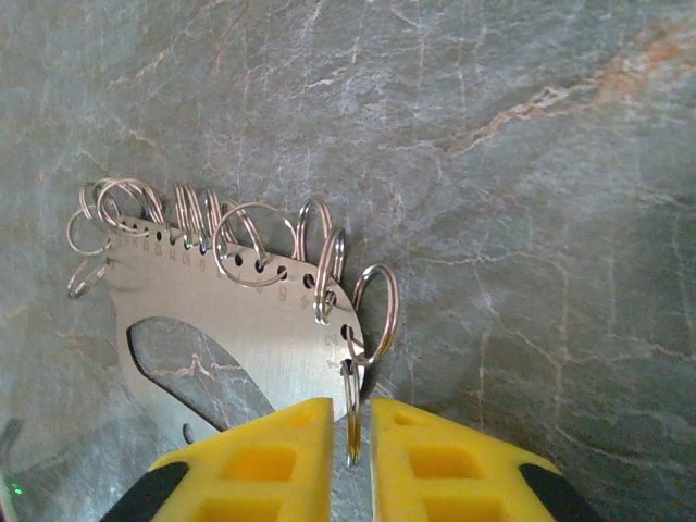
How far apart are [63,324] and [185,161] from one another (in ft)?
0.501

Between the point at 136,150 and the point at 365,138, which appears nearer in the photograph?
the point at 365,138

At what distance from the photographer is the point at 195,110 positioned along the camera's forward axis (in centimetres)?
15.0

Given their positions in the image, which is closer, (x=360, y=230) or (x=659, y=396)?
(x=659, y=396)

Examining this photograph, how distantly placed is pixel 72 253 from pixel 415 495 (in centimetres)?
23.8

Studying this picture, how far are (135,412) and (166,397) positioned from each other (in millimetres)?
31

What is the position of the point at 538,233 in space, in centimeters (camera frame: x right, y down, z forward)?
(3.4, -0.4, 7.8)

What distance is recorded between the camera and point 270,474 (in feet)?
0.238

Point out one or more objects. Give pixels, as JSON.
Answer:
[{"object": "keyring", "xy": [392, 312]}]

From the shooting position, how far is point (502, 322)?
0.272ft

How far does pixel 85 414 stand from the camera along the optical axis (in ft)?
0.729

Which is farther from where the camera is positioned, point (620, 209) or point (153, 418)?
point (153, 418)

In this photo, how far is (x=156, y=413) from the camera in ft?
0.566

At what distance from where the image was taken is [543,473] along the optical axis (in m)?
0.061

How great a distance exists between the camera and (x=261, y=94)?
12.7 cm

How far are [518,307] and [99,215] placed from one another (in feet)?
0.609

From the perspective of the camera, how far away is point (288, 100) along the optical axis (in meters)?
0.120

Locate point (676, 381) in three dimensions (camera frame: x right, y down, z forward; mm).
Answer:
(51, 19, 66)
